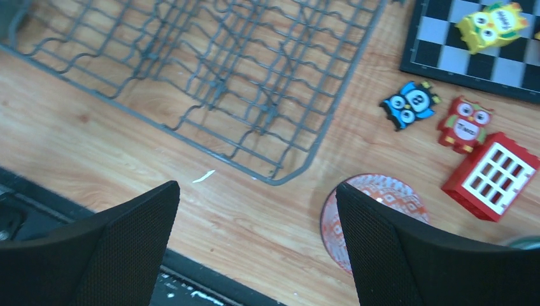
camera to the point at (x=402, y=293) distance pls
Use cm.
7.6

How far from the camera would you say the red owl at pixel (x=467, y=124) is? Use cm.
36.3

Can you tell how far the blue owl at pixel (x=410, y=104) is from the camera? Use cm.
37.1

